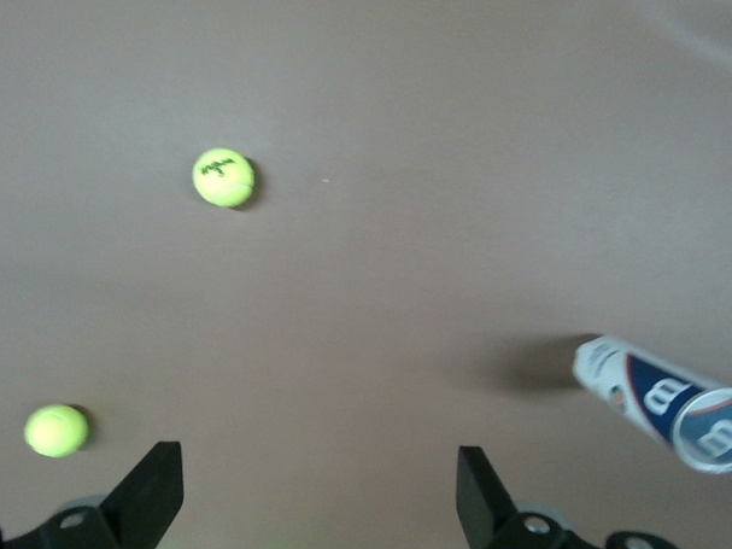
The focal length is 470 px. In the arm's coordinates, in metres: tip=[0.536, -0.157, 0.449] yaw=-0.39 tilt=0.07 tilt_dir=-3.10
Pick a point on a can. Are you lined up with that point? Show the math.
Can: pixel (681, 407)
Going straight down, the gripper lands at: (364, 300)
Offset right in the image ≈ 0.287 m
Offset up in the image ≈ -0.073 m
Image right, in the arm's axes = (cos(yaw), sin(yaw)) = (cos(-0.39), sin(-0.39)) = (0.925, -0.380)
Image up, in the arm's axes = (-sin(yaw), cos(yaw)) = (0.380, 0.925)
Move = offset right × image right + offset up × image up = 0.287 × (0.925, -0.380) + (-0.073) × (0.380, 0.925) = (0.238, -0.177) m
Goal = tip + move = (0.536, -0.157) + (0.238, -0.177) = (0.774, -0.334) m
Length of the move = √(0.238² + (-0.177)²) = 0.297 m
Lined up (within 0.02 m)? 0.297 ≥ 0.02, so no
